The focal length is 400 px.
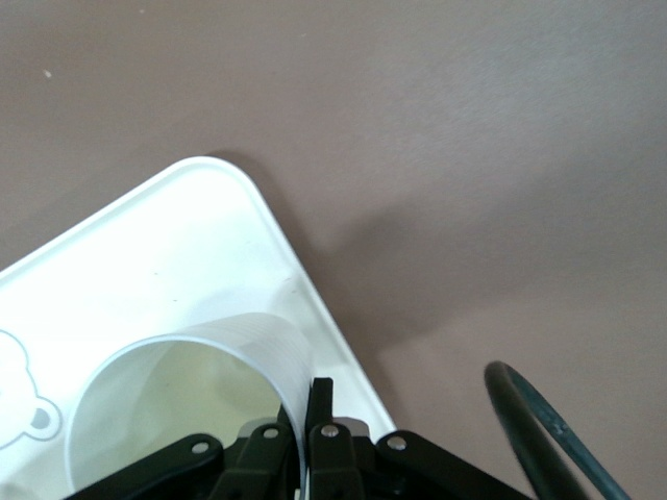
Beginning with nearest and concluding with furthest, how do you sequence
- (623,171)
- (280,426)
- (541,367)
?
(280,426) → (623,171) → (541,367)

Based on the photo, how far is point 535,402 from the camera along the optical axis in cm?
22.9

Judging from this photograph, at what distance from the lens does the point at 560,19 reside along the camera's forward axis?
0.201 m

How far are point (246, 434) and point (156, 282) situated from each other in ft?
0.461

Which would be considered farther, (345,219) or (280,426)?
(345,219)

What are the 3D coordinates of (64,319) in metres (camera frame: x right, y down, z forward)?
(-0.168, 0.042, 0.247)

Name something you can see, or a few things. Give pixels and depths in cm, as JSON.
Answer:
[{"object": "cup", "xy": [188, 396], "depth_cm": 18.7}]

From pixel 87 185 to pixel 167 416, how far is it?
14.5 cm

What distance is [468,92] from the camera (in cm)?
21.0

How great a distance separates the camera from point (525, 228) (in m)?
0.219

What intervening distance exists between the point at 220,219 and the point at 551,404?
0.725 ft

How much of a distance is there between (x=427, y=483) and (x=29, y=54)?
0.928 ft

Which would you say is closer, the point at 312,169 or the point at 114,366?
the point at 114,366

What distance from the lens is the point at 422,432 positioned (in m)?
0.244

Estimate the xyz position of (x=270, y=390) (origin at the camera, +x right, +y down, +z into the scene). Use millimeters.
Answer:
(-34, 72, 209)

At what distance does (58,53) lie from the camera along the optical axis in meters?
0.221

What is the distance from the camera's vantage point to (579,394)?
0.233 m

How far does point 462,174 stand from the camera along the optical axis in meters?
0.217
